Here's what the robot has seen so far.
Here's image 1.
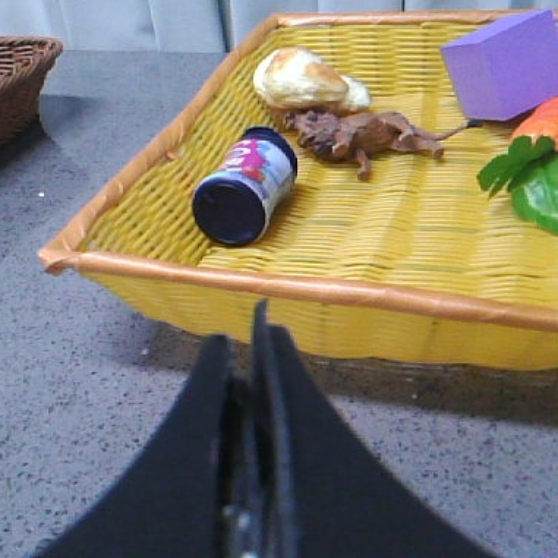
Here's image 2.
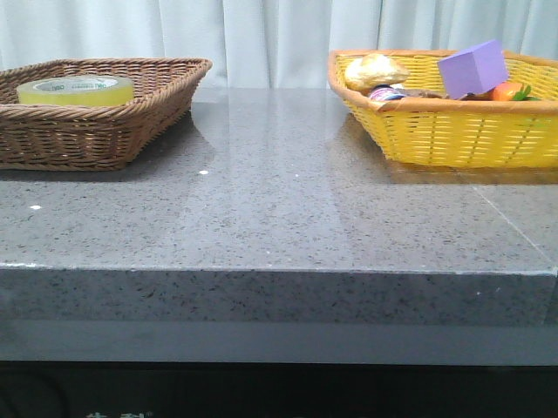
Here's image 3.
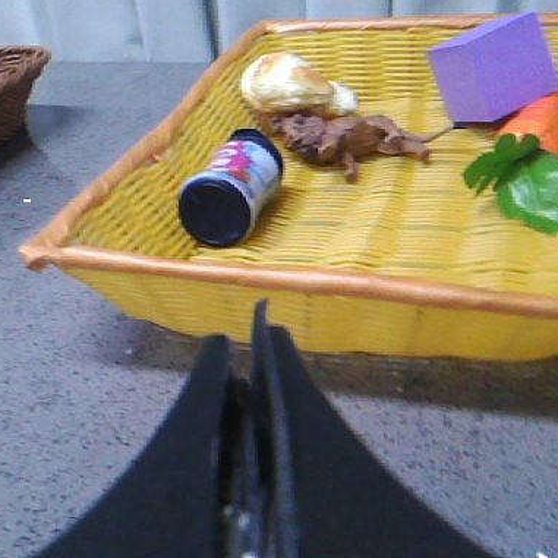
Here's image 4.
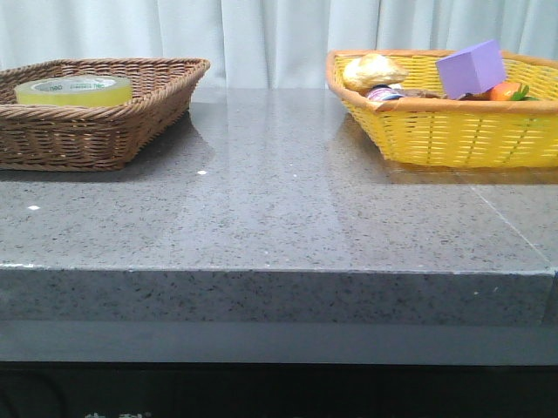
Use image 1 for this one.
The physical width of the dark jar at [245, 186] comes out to 0.044 m.
